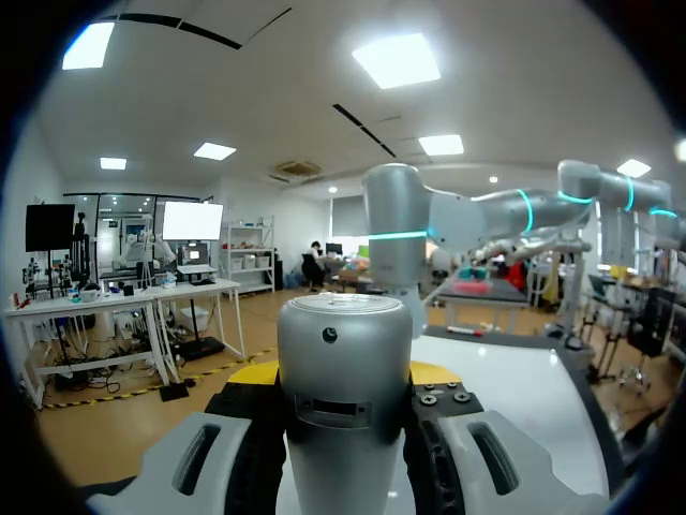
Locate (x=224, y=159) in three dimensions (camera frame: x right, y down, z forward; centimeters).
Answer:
(-215.6, -185.2, 321.9)

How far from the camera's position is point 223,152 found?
2939 millimetres

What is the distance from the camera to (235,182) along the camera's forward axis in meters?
4.29

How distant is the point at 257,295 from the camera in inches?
176.80

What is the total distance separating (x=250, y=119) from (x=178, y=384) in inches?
113.36

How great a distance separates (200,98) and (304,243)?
443.1cm

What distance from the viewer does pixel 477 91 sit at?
1.47 meters

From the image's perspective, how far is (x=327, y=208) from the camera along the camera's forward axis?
5.96 metres

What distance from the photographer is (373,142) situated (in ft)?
9.82

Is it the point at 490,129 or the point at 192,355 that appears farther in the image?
the point at 490,129

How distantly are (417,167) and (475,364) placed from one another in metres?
3.88

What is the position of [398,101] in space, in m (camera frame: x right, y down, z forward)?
(0.530, -1.754, 1.922)

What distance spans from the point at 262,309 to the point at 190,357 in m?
1.88

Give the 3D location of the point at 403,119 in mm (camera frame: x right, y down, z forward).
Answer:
(672, -1784, 2305)

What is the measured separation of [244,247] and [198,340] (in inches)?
109.44

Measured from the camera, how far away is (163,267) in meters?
2.30

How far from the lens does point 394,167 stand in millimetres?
315

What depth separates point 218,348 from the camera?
1923 mm

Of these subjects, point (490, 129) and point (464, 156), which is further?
point (464, 156)

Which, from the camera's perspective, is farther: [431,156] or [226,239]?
[226,239]

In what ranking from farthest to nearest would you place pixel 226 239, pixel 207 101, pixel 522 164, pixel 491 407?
pixel 226 239
pixel 522 164
pixel 207 101
pixel 491 407

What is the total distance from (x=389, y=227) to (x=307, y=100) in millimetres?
2394

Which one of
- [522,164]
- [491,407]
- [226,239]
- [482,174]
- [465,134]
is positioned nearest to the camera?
[491,407]
